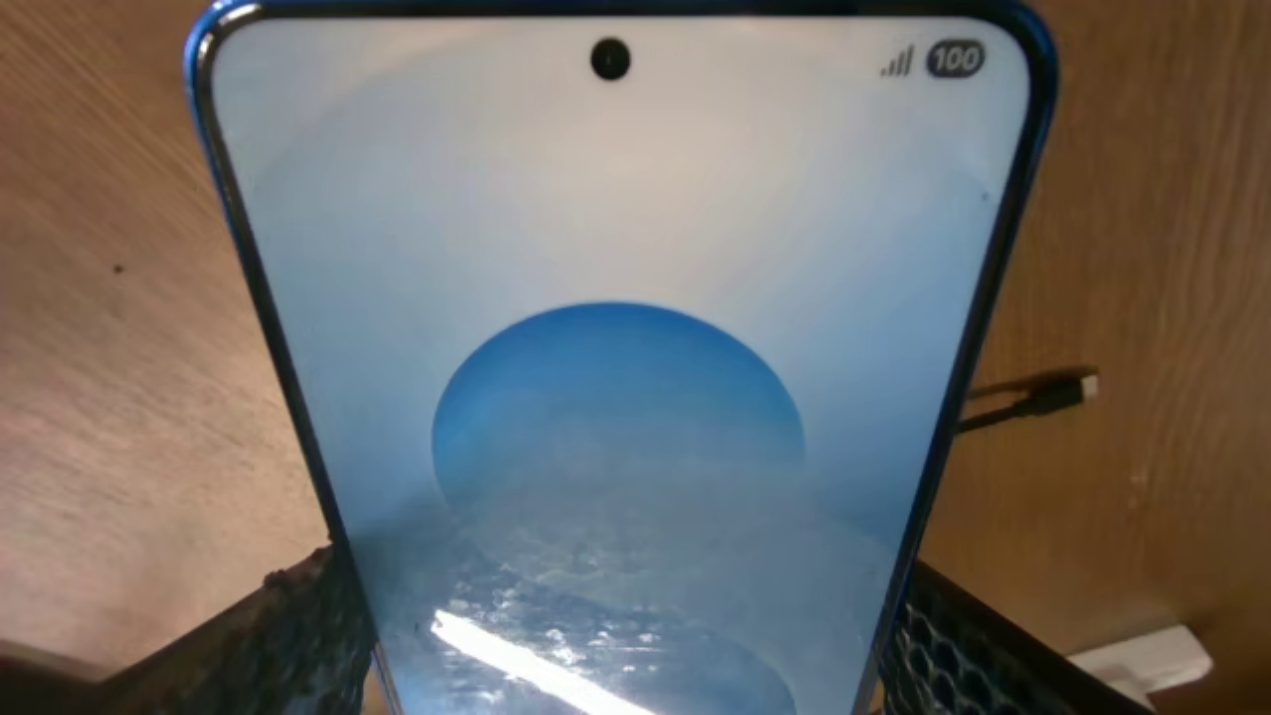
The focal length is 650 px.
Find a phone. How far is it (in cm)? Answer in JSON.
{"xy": [624, 221], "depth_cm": 6.0}
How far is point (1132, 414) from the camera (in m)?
0.271
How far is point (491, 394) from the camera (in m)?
0.069
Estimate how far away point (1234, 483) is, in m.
0.327
